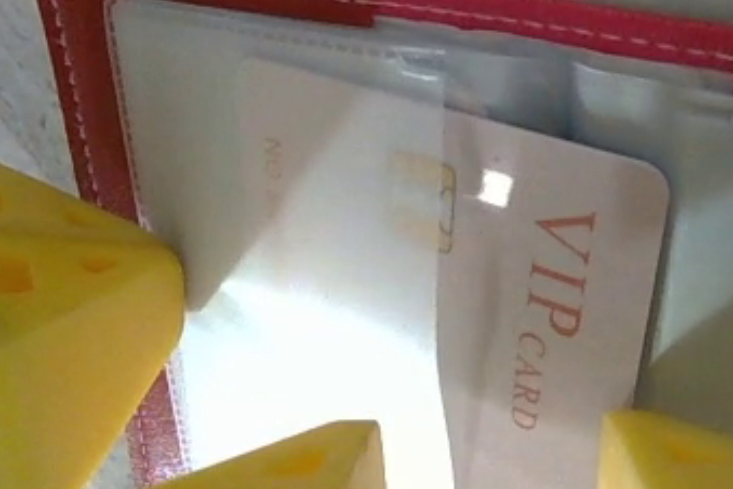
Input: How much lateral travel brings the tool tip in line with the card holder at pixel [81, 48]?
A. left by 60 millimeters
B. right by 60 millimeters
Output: A
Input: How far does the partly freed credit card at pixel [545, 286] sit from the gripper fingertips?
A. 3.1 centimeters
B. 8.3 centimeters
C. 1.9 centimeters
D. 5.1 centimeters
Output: C
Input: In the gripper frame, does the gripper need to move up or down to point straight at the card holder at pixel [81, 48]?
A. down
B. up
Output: B
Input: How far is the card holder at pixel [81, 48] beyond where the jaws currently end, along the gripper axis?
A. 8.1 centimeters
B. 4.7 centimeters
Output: B
